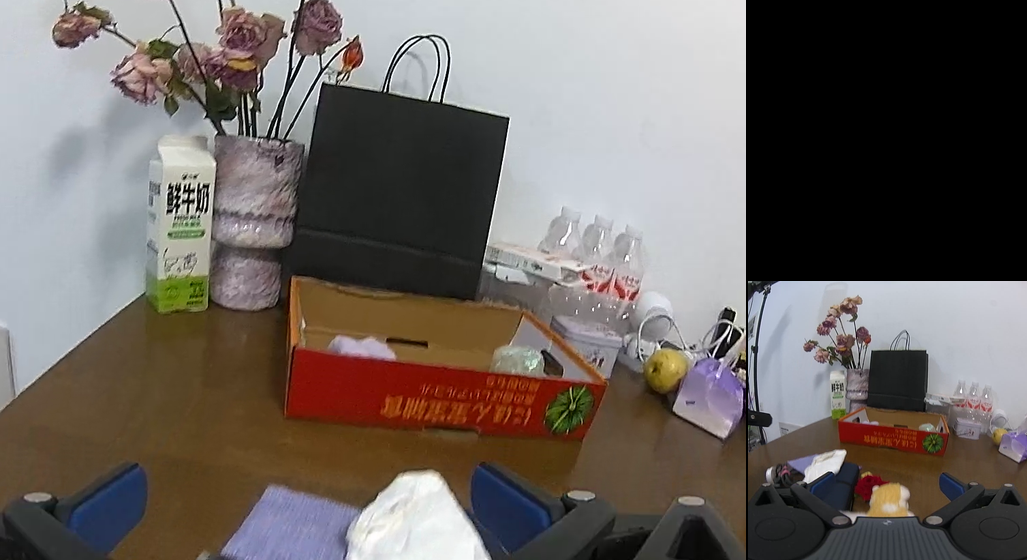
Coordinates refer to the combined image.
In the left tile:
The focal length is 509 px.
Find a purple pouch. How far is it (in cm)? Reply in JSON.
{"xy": [292, 538], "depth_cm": 30.3}
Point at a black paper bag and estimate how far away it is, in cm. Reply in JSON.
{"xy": [402, 193], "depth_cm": 63.2}
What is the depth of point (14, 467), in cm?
32.9
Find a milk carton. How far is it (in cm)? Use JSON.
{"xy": [179, 228], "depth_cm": 62.5}
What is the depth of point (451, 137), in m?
0.596
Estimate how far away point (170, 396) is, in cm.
46.4
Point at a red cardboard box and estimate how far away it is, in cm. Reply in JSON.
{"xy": [442, 398], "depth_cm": 45.2}
